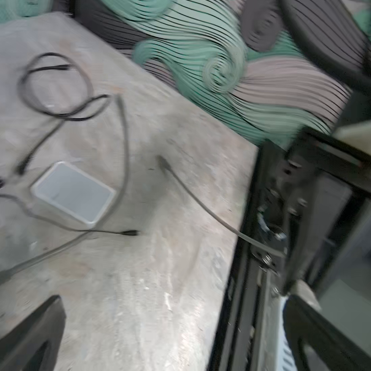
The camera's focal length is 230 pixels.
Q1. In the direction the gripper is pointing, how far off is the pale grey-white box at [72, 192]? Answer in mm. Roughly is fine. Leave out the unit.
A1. 245

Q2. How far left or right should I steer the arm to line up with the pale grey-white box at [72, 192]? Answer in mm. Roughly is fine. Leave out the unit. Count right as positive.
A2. -152

